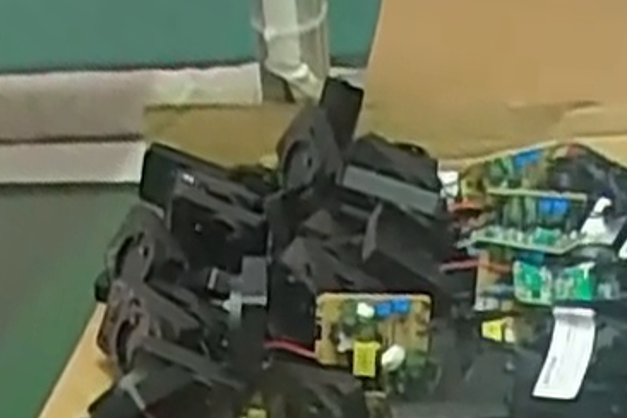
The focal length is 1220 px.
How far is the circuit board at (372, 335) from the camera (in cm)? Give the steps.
Edge pixels: (315, 335), (428, 335)
Real span ~ 5.2 cm
Apparent span = 428 - 315 = 113 px
Distance from the camera = focal length * real span / apparent span = 1220 * 5.2 / 113 = 56.1 cm
